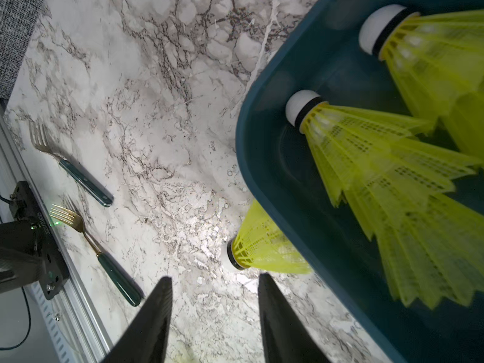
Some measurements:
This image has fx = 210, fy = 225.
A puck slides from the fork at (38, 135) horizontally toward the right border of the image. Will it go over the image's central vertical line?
yes
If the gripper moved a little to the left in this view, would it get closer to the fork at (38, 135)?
yes
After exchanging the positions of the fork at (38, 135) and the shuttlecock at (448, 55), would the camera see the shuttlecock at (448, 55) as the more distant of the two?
yes
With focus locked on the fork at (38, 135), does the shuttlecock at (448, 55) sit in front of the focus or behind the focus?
in front of the focus
